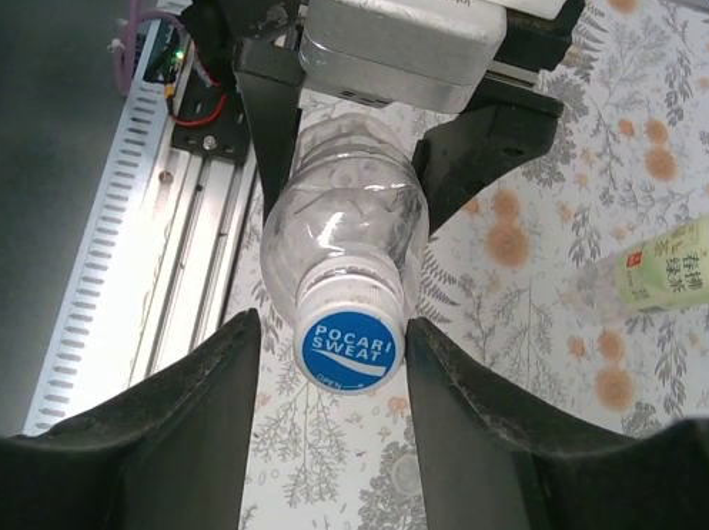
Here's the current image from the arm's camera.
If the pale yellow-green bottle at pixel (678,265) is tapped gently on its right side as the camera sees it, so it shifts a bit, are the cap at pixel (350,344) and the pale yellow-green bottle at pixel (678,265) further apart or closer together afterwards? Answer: closer together
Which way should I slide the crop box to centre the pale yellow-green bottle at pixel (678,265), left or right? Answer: right
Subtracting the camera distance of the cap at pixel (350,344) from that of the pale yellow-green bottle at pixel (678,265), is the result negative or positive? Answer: positive
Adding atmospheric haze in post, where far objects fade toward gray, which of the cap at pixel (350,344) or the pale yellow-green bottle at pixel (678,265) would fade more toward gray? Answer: the pale yellow-green bottle
